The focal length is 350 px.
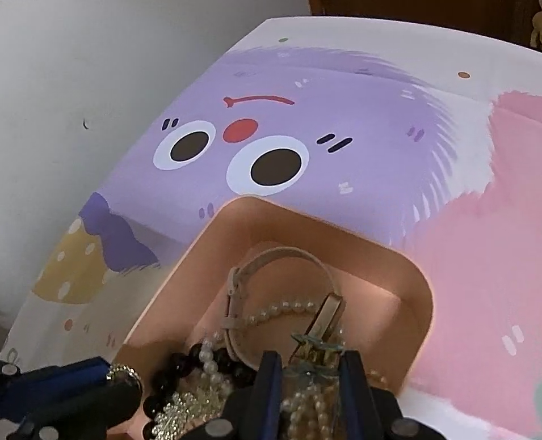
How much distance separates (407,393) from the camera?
5.96 inches

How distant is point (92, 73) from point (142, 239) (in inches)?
26.12

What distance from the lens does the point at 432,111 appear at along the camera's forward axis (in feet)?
0.875

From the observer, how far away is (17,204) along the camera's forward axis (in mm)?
627

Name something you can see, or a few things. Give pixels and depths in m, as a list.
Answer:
- tablecloth (507, 278): 0.169 m
- small gold clip (314, 348): 0.157 m

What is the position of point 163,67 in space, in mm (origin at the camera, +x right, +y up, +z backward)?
(-306, 435, -880)

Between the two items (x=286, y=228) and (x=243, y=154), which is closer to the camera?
(x=286, y=228)

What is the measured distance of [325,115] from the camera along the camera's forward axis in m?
0.296

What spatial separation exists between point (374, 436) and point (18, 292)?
34.06 inches

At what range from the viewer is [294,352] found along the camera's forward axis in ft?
0.536

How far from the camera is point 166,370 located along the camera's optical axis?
192mm

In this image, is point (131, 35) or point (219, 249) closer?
point (219, 249)

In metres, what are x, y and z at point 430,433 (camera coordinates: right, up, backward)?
(0.037, -0.050, -0.065)

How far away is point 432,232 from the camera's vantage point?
0.201m

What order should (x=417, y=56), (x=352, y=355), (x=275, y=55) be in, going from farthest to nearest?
1. (x=275, y=55)
2. (x=417, y=56)
3. (x=352, y=355)

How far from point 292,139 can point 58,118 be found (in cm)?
65.8

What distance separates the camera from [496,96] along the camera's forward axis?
10.31 inches

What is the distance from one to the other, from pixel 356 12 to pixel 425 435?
1607 mm
